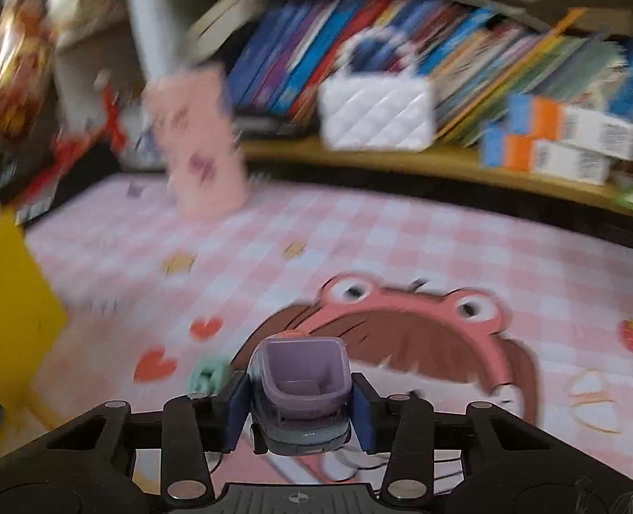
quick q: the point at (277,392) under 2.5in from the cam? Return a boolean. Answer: False
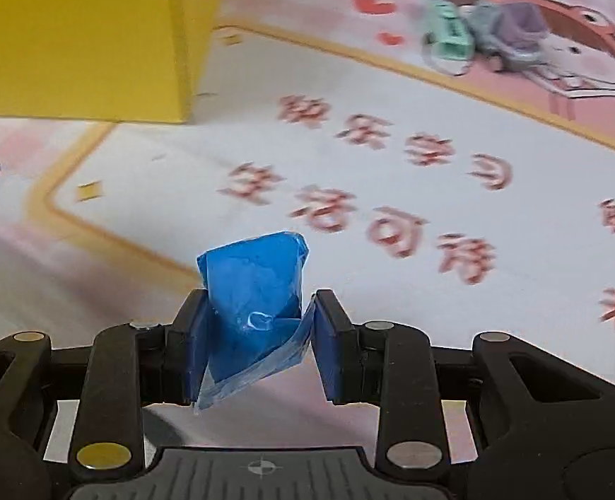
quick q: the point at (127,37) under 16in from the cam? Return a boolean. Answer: True
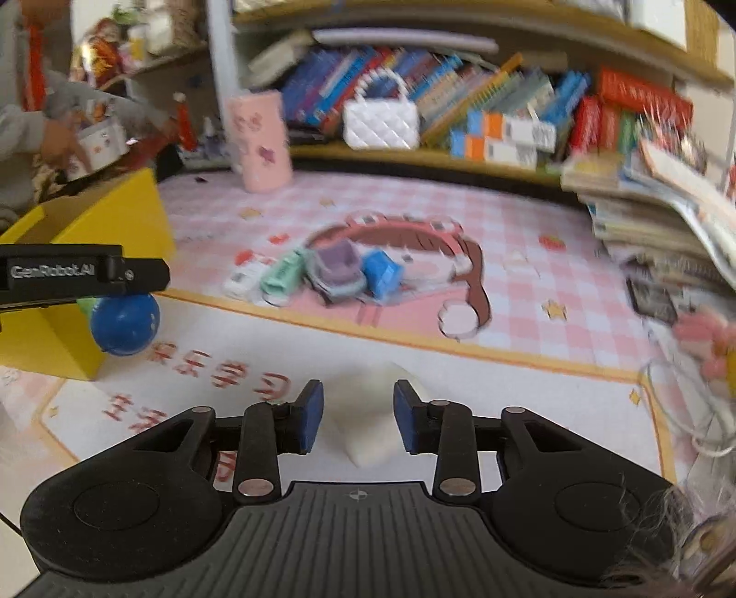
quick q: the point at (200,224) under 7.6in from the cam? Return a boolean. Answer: False
